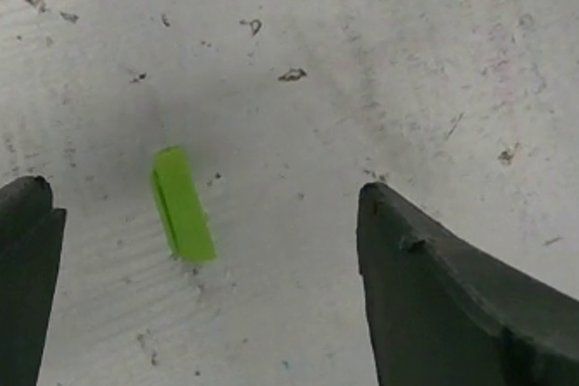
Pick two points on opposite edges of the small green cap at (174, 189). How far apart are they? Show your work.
True size ≈ 4.3 cm
Endpoints: (162, 148), (197, 263)
Size in the image = √((197 − 162)² + (263 − 148)²) = 120 px
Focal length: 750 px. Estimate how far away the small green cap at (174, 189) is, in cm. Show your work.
Depth = focal length × true size ÷ size in the image = 750 × 4.3 ÷ 120 = 26.9 cm
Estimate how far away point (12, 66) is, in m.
0.26
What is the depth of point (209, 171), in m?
0.27
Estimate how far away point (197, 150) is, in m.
0.27
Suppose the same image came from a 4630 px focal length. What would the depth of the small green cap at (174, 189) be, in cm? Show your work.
Depth = focal length × true size ÷ size in the image = 4630 × 4.3 ÷ 120 = 165.9 cm
